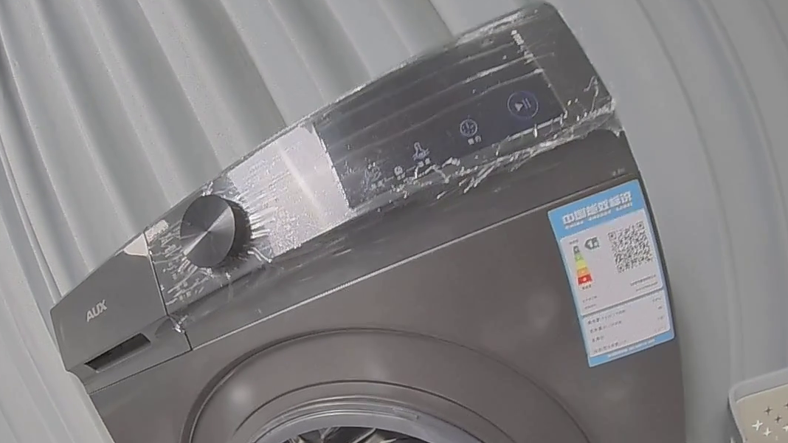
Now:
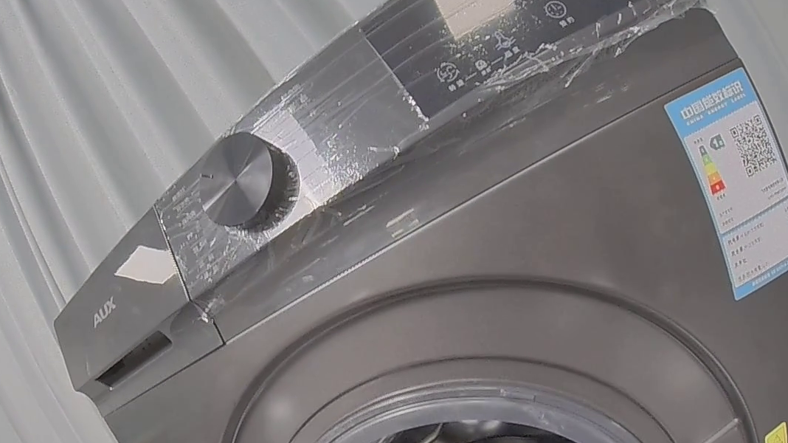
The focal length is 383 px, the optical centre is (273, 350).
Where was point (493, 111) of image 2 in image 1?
[402, 207]
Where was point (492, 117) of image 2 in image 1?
[403, 210]
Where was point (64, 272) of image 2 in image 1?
[52, 245]
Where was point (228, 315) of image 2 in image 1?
[196, 329]
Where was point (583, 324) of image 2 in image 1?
[460, 369]
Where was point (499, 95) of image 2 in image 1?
[407, 198]
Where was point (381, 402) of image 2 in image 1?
[307, 406]
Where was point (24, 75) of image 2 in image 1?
[27, 48]
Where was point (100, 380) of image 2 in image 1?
[89, 364]
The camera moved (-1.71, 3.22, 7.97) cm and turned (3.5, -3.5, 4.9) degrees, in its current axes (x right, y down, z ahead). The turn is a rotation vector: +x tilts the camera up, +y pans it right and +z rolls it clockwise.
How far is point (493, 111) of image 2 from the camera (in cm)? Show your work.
In image 1: (402, 207)
Lens distortion: too large to triangulate
Depth by eye ≈ 15.7 cm
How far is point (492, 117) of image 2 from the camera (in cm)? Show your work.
In image 1: (403, 210)
Lens distortion: too large to triangulate
Depth by eye ≈ 15.9 cm
